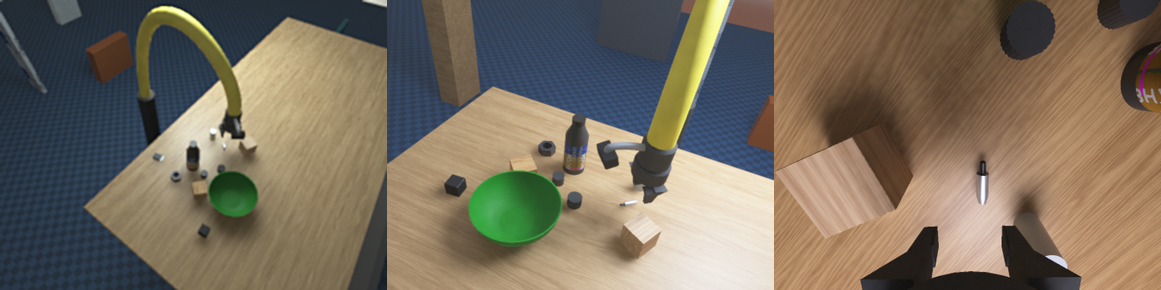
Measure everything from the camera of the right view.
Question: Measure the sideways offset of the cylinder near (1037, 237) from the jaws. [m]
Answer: 0.055 right

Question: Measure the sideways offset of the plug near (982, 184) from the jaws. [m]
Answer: 0.011 right

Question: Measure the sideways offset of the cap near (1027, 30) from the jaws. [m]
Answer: 0.037 right

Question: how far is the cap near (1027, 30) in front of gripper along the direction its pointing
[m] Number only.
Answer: 0.033

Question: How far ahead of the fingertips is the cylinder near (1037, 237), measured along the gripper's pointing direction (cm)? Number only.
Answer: 2.2

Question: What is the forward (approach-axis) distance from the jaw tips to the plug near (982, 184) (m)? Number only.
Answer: 0.043

